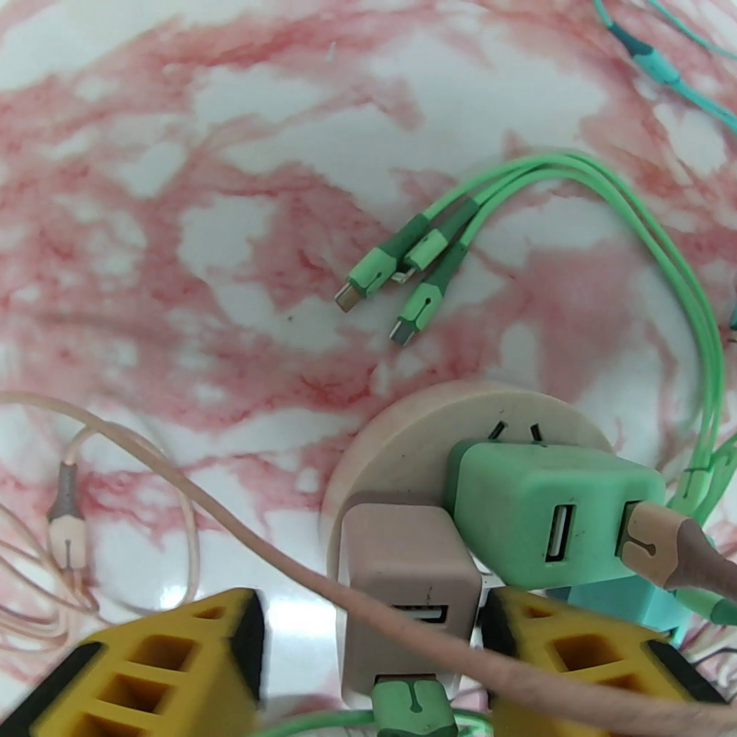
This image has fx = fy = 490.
To line up with the round cream socket at x=397, y=440, the gripper should sidestep right.
Best lateral move for the gripper to line up with the boxy beige plug at x=406, y=554: right.
The way the round cream socket at x=397, y=440 must go, vertically in the frame, to land at the boxy beige plug at x=406, y=554 is down.
